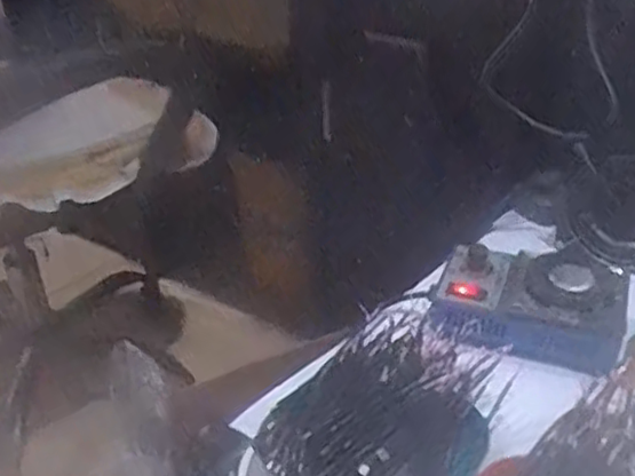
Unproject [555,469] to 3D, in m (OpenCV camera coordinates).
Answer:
(0.144, 0.141, 0.460)

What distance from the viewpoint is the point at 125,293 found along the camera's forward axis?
1.464 metres

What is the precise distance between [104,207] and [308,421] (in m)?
0.988

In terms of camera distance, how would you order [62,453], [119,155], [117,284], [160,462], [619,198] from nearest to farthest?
[619,198] < [160,462] < [119,155] < [62,453] < [117,284]

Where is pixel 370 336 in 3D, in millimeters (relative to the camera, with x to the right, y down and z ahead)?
(41, 76, 585)

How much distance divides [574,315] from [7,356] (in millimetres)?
945

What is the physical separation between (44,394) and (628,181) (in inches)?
36.66

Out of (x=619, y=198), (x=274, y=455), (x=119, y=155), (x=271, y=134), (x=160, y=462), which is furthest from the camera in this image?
(x=271, y=134)

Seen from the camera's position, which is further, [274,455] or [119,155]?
[119,155]

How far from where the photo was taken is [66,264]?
5.002 ft

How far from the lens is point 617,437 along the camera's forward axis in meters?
0.467

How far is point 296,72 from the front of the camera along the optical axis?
3.807ft

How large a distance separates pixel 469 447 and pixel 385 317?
0.439 feet

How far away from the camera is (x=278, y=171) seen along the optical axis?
1363 mm

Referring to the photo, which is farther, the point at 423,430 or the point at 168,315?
the point at 168,315

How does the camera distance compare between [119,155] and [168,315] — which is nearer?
[119,155]

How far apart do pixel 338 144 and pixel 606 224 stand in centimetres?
63.5

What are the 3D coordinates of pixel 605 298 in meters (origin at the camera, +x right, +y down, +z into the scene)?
(0.231, 0.048, 0.607)

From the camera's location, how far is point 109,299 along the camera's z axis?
1454 millimetres

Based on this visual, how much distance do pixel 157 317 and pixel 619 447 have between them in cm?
113.1

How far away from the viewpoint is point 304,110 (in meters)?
1.253

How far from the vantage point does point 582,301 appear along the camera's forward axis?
23.89 inches

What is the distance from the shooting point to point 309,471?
473 millimetres
